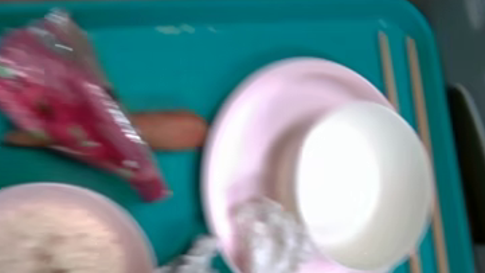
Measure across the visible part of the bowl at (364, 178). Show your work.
Real size ≈ 12.0 cm
Edges: (321, 117), (406, 254)
Size in pixels = sqrt((406 - 321)^2 + (254 - 117)^2) = 161 px
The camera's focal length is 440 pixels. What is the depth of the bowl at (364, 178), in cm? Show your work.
Depth = focal length * real size / size in pixels = 440 * 12.0 / 161 = 32.8 cm
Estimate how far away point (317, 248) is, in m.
0.286
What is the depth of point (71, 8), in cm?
27.1
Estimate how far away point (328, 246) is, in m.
0.343
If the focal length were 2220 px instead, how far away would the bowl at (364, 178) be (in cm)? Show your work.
Depth = focal length * real size / size in pixels = 2220 * 12.0 / 161 = 165.5 cm
